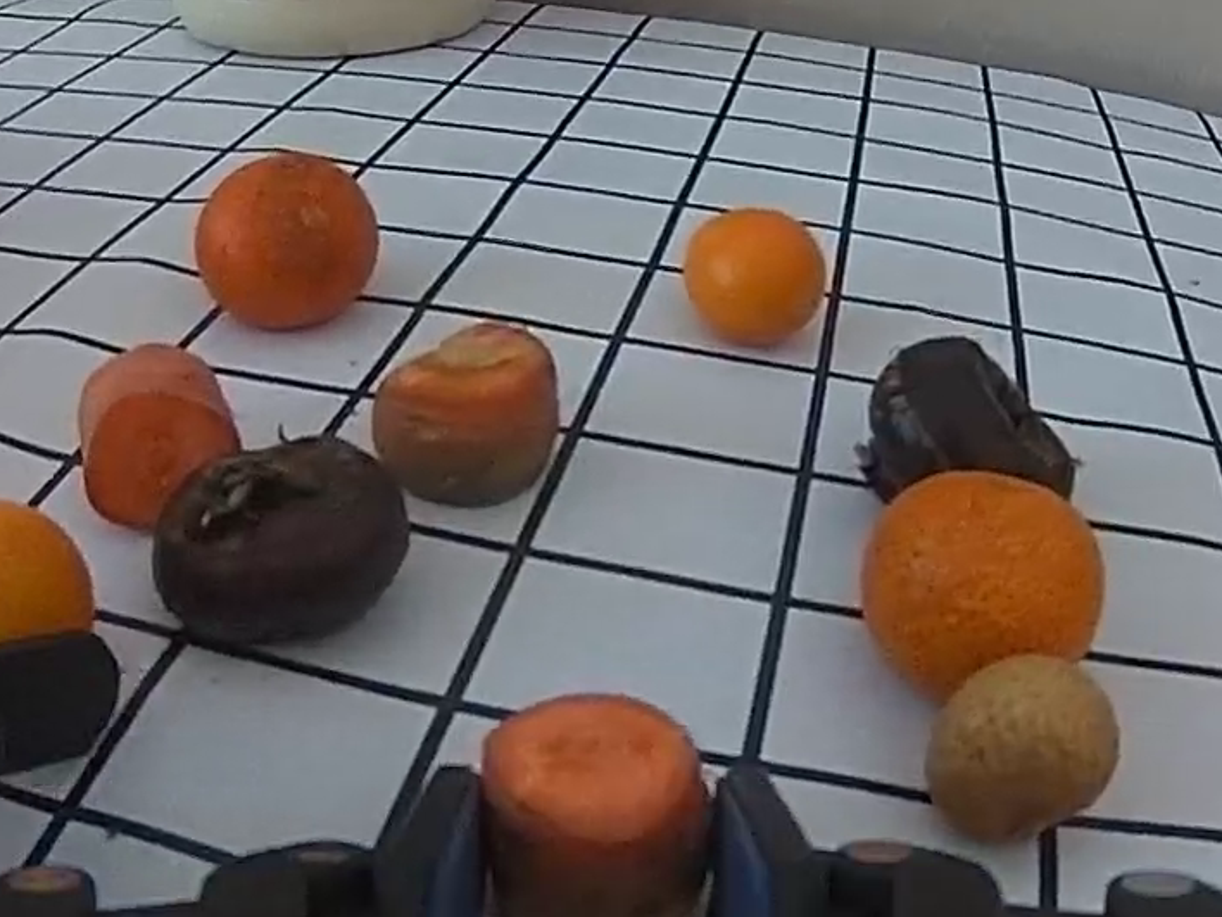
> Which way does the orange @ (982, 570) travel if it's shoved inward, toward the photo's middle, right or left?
left
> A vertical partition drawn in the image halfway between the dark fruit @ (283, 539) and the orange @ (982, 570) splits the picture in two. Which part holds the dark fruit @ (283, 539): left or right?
left
